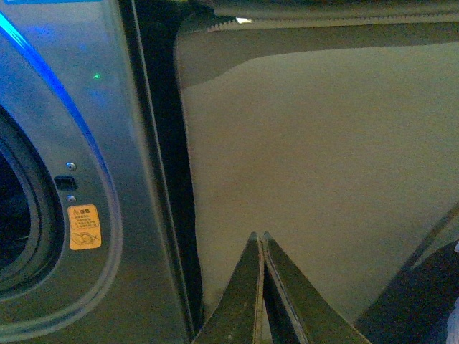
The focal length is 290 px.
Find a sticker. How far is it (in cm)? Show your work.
Pixel: (84, 225)
Opposite edges: (70, 227), (100, 226)
Size in pixels = √((100 - 70)² + (227 - 226)²) = 30 px
True size ≈ 3.4 cm
Depth = focal length · true size / size in pixels = 290 · 3.4 / 30 = 32.9 cm
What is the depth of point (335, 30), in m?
0.219
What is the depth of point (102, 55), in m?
0.206
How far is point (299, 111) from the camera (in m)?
0.252
